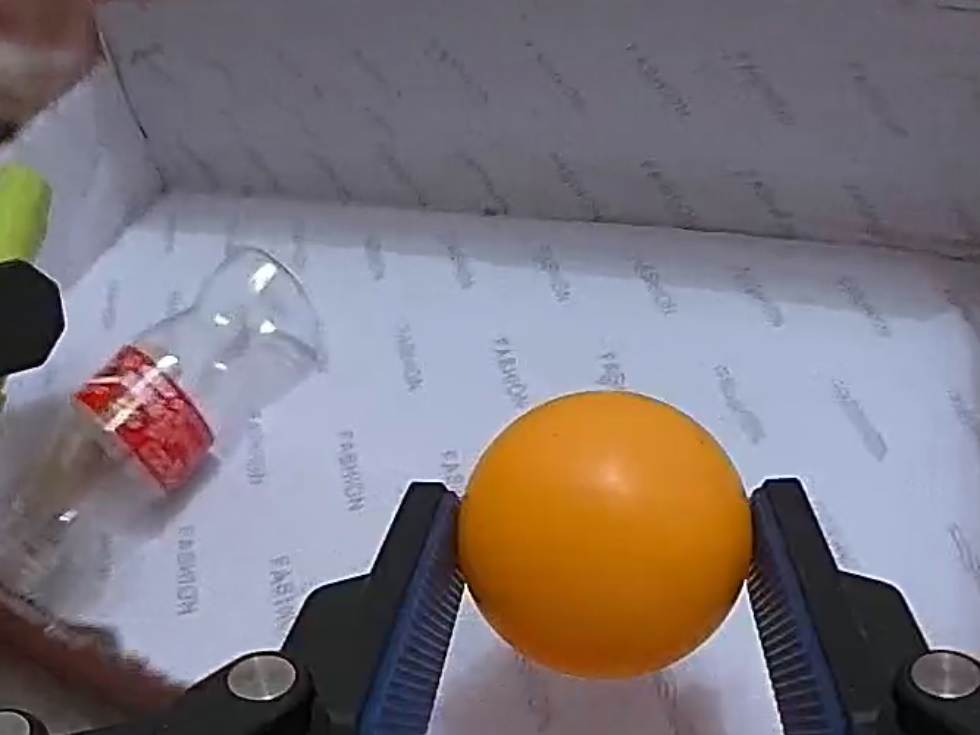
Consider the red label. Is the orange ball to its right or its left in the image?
right
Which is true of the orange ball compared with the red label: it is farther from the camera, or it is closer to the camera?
closer
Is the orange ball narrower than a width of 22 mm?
no
